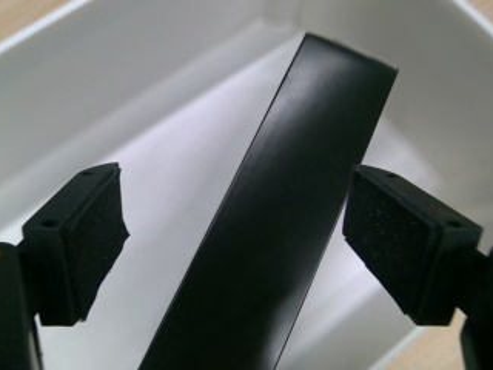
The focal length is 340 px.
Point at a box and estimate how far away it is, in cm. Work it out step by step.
Pixel: (279, 215)
Endpoints: (223, 197), (324, 247)
Apparent size = √((324 − 223)² + (247 − 197)²) = 113 px
Real size ≈ 4.8 cm
Distance = focal length × real size ÷ apparent size = 340 × 4.8 ÷ 113 = 14.4 cm
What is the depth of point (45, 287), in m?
0.072
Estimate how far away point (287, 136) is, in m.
0.151
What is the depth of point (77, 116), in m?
0.198
